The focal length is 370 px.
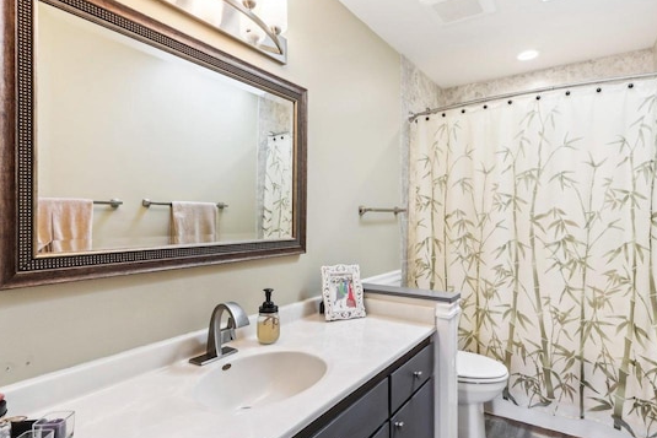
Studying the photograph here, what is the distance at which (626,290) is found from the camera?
74.0 inches

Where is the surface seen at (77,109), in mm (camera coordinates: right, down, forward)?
(-654, -286, 1011)

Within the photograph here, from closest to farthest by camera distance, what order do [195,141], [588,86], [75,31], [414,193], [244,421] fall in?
[244,421] → [75,31] → [195,141] → [588,86] → [414,193]

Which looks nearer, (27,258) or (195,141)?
(27,258)

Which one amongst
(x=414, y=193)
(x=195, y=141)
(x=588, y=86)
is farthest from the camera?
(x=414, y=193)

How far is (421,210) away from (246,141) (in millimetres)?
1518

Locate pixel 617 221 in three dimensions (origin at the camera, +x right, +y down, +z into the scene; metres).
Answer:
(1.56, 0.01, 1.90)

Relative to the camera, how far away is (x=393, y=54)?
246cm

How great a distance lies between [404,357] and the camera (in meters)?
1.28

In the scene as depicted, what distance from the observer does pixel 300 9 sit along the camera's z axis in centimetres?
172

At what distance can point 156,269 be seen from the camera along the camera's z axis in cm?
114

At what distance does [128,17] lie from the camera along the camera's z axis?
3.62ft

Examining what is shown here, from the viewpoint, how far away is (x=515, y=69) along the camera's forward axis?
2744 millimetres

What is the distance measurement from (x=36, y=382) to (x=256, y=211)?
0.83 m

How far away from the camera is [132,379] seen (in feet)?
3.45

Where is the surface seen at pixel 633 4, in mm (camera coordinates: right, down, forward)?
(1622, -1142, 1893)

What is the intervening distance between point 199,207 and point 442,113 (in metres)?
1.87

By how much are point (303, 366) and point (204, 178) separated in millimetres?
732

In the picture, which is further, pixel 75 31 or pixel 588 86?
pixel 588 86

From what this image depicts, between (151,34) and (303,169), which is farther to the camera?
(303,169)

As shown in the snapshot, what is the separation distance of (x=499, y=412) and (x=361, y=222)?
156cm

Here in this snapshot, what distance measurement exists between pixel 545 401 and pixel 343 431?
180 cm

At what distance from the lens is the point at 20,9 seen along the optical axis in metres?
0.91
